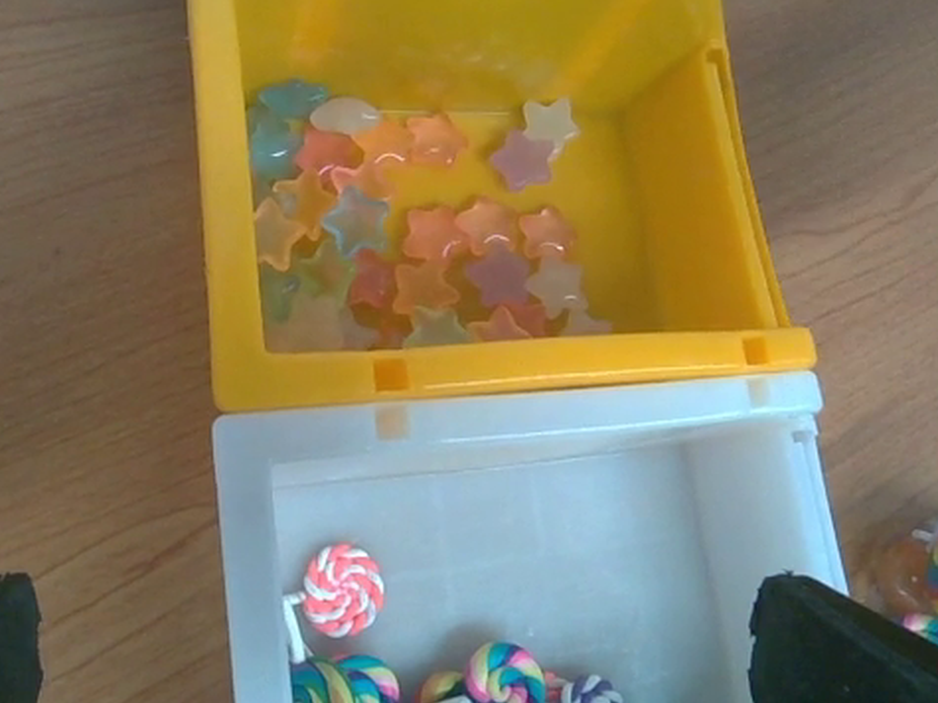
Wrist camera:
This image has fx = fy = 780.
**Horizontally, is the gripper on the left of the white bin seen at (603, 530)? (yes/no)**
Yes.

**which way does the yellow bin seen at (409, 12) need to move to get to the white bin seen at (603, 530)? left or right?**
right

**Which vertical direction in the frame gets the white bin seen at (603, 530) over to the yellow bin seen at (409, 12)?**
up

